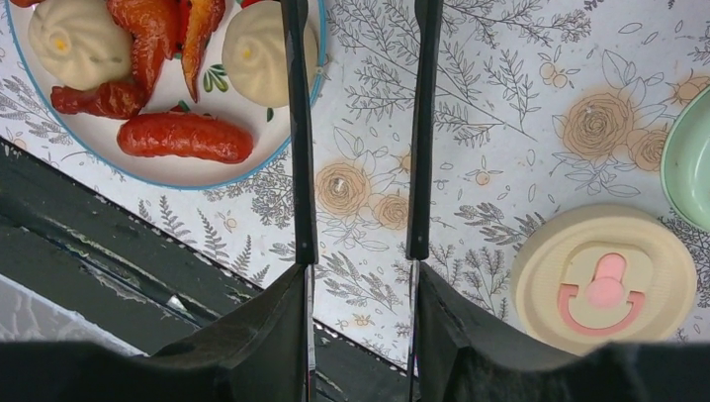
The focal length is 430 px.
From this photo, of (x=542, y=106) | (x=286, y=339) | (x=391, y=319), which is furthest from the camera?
(x=391, y=319)

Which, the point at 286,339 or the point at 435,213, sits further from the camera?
the point at 435,213

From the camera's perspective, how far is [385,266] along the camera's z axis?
0.322 m

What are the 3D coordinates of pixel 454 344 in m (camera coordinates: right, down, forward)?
(0.018, 0.025, 0.074)

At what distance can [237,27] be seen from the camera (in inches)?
9.51

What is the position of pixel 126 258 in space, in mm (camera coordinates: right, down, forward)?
(-189, 48, 354)

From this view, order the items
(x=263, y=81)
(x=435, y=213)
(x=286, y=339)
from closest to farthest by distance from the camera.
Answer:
(x=286, y=339)
(x=263, y=81)
(x=435, y=213)

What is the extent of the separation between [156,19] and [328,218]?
0.550 feet

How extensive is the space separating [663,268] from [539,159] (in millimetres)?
108

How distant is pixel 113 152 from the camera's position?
0.984 feet

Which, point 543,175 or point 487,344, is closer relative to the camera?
point 487,344

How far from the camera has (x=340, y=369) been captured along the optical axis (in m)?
0.360

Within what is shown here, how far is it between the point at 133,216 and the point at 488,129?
0.904 ft

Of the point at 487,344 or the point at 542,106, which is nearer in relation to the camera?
the point at 487,344

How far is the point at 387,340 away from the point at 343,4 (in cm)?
24.8

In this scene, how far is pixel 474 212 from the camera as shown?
11.74 inches

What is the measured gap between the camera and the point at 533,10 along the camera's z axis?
252 mm

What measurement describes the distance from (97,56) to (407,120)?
0.639 feet

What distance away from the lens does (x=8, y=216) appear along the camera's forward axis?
354mm

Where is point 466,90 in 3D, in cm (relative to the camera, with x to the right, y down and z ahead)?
(7.1, -7.0, 27.2)

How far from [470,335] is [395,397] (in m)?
0.316

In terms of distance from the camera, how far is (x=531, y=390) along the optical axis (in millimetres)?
45

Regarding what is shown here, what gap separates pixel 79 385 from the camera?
0.108ft
